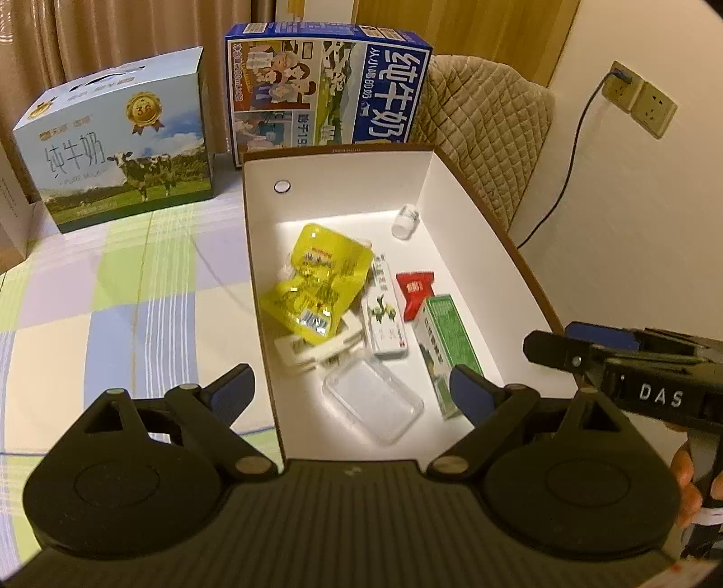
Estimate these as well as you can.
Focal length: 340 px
* **camera depth of the surface at (x=281, y=337):** 12.9 inches.
* **nearest to cam (the surface at (x=241, y=326)|the surface at (x=594, y=296)):** The surface at (x=241, y=326).
* **the surface at (x=615, y=298)-the surface at (x=72, y=340) closer to camera:** The surface at (x=72, y=340).
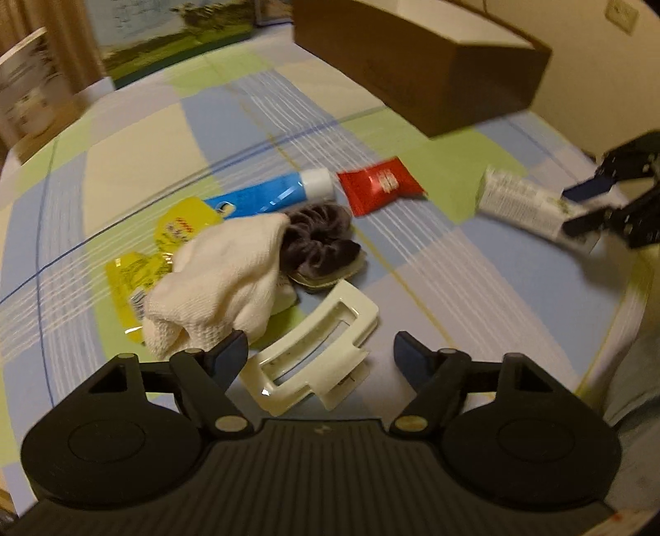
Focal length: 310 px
* **camera depth of the surface at (x=289, y=189):** 9.0 inches.
* **nearest to cam (the surface at (x=248, y=375)|the surface at (x=564, y=229)):** The surface at (x=248, y=375).
* **the surface at (x=234, y=256)-the surface at (x=439, y=278) closer to camera:** The surface at (x=234, y=256).
